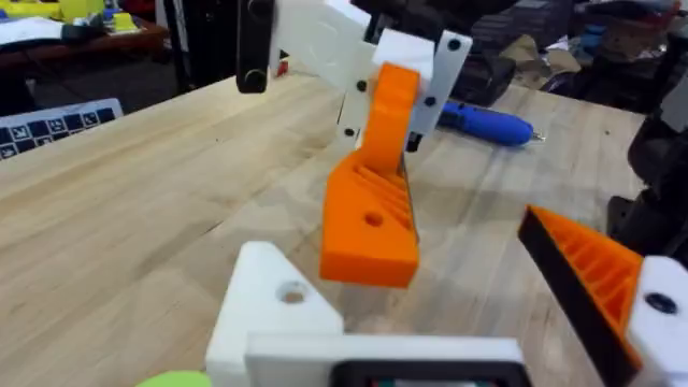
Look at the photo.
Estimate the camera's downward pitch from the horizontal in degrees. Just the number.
35
